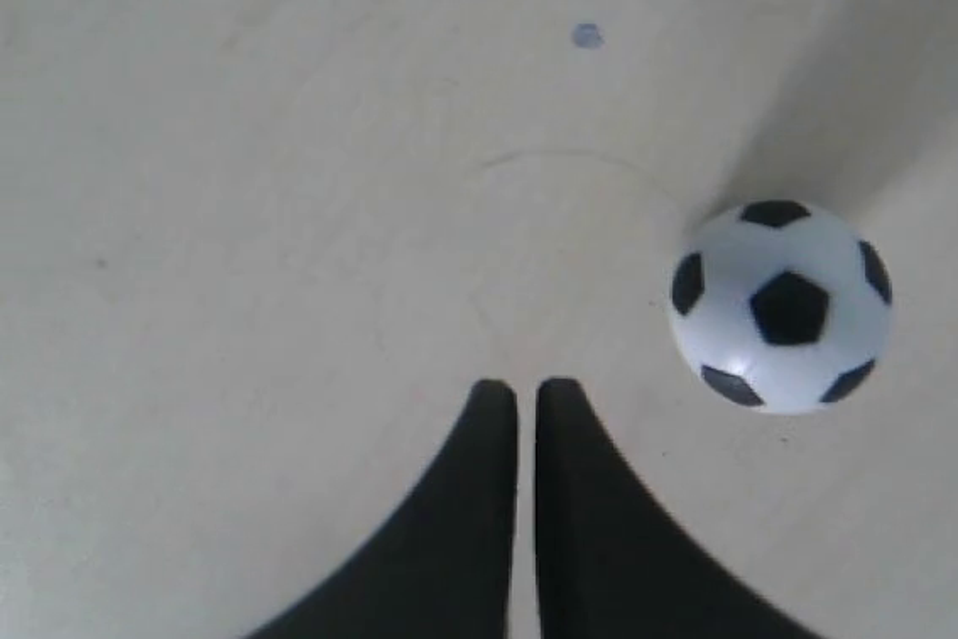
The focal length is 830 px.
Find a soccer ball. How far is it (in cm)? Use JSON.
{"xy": [781, 306], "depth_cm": 12.4}
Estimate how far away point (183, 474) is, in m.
0.151
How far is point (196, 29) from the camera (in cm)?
12.0
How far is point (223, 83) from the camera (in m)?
0.124
